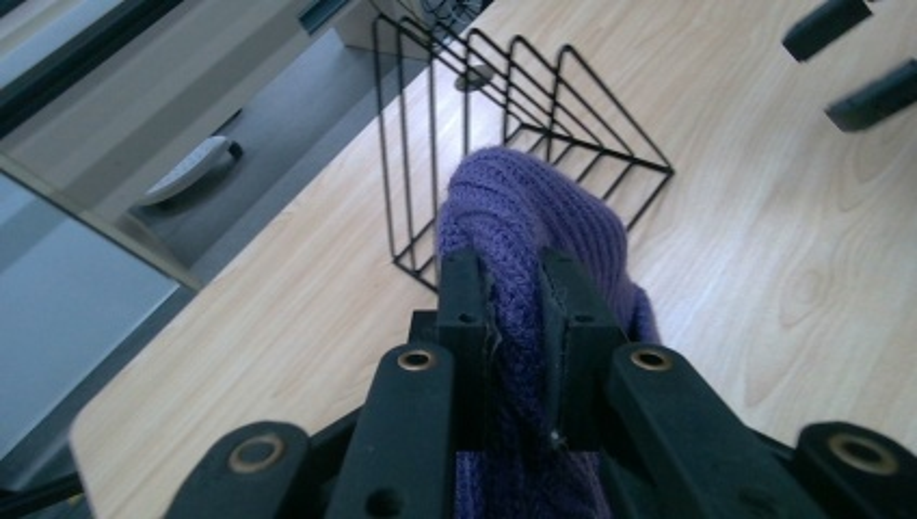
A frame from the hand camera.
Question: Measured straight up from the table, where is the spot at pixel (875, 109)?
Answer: 9.4 cm

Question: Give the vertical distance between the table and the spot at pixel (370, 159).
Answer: 0.0 cm

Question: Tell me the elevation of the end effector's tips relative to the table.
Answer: 21.3 cm

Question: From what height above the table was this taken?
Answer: 30.7 cm

